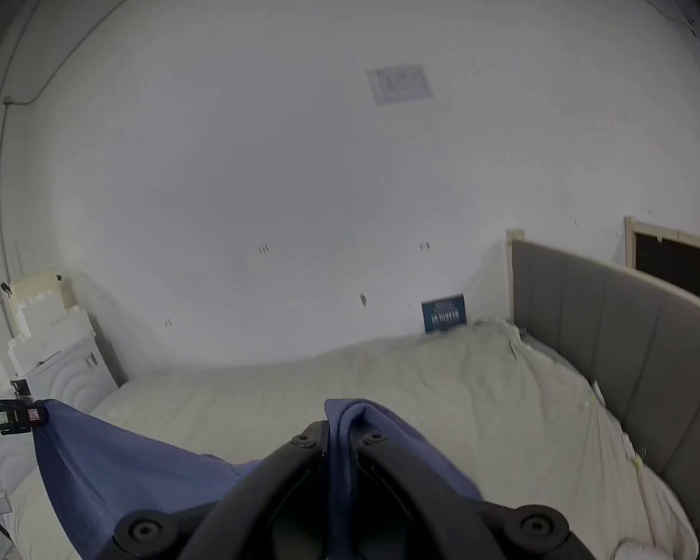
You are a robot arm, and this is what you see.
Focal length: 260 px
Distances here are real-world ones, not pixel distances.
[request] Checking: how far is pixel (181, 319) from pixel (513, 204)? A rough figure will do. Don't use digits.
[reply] one hundred fifty-seven centimetres
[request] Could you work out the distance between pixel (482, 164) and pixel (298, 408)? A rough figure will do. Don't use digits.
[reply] one hundred eight centimetres
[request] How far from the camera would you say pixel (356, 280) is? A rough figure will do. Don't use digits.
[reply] one hundred three centimetres
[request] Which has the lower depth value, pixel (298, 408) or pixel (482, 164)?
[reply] pixel (298, 408)
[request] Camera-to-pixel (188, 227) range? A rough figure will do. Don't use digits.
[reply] one hundred one centimetres
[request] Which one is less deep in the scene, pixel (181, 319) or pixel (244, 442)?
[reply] pixel (244, 442)
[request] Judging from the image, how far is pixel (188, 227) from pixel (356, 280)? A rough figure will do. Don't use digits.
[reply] seventy-seven centimetres
